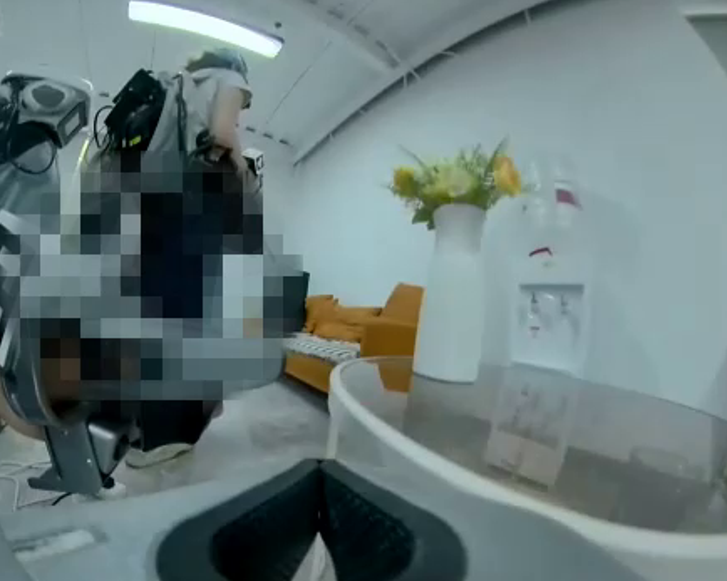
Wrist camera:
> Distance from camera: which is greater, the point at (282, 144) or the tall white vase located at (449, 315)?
The point at (282, 144)
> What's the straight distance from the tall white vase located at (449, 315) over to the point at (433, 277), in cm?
Around 6 cm
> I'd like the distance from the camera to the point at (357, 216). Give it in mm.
Around 2305 mm
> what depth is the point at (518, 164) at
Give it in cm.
Around 129 cm
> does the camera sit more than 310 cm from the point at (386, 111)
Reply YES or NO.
NO
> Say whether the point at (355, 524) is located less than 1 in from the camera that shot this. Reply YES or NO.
NO
